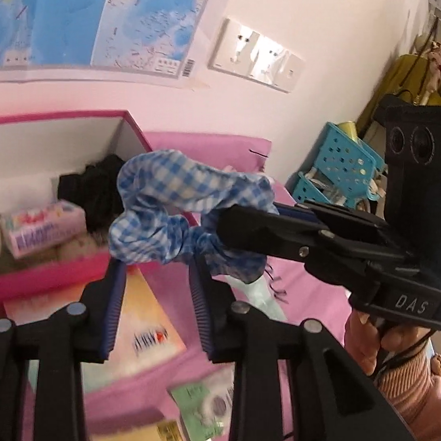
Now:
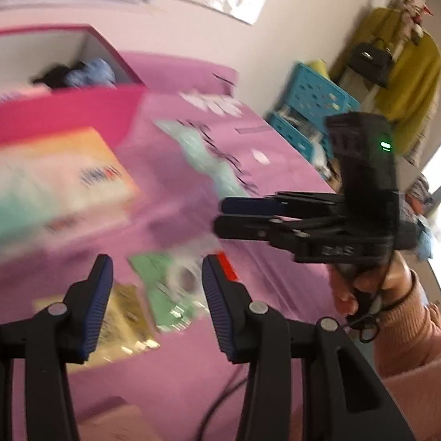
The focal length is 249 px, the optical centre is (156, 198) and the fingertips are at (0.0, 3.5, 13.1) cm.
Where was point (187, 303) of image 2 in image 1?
[216, 424]
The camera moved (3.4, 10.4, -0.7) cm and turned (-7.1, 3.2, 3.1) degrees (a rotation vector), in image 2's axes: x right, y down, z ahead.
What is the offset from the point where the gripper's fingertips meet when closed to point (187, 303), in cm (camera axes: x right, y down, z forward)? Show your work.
In image 1: (216, 424)
Lens distortion: too large to triangulate
Depth ≈ 19.1 cm
Right of the camera ≈ 2.5 cm
Down from the camera ≈ 8.6 cm
From the fingertips = (right, down, depth) − fingertips = (2.5, 8.6, 19.1) − (0.0, 3.5, 13.1) = (2.5, 5.1, 6.0) cm
Between the fingers? no
